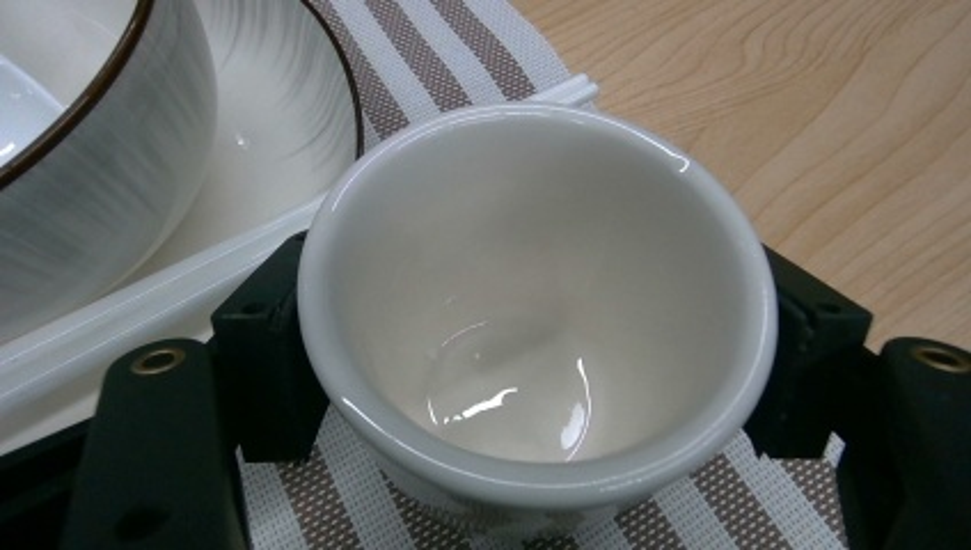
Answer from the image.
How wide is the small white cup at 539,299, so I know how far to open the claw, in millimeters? 72
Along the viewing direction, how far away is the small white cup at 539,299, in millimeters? 120
